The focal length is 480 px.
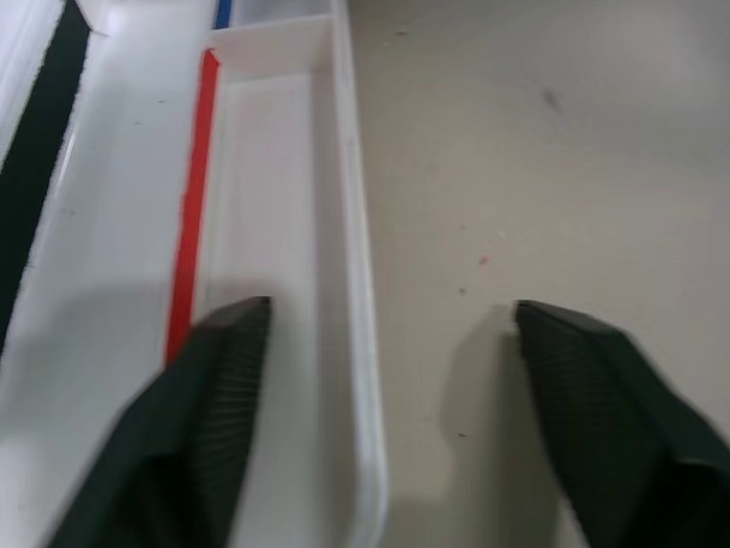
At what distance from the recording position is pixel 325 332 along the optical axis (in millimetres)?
100

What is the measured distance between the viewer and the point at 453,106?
0.127 meters

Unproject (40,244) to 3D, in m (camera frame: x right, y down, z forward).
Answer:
(-0.077, -0.007, 0.110)

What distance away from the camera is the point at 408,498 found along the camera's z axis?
0.283 feet

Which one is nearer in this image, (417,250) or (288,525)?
(288,525)

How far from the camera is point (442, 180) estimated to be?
0.383 feet

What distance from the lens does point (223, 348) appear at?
71 millimetres

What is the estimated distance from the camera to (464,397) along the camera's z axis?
94mm

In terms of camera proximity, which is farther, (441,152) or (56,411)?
(441,152)

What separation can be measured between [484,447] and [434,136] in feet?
0.251

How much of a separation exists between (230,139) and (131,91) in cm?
3.6

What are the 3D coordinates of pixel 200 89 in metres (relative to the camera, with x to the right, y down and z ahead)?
(-0.044, -0.049, 0.125)

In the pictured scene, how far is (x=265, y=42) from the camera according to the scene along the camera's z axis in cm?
12.7

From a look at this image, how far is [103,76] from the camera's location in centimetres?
13.7

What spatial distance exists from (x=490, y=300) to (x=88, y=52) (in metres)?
0.134

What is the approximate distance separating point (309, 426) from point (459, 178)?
68 mm

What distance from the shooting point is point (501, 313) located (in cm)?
10.2

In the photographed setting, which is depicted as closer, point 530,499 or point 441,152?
point 530,499

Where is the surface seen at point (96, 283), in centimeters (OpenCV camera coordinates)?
(-6.0, 0.2, 10.5)

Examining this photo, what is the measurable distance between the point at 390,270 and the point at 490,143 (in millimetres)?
44

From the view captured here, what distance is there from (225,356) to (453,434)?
4.7 centimetres
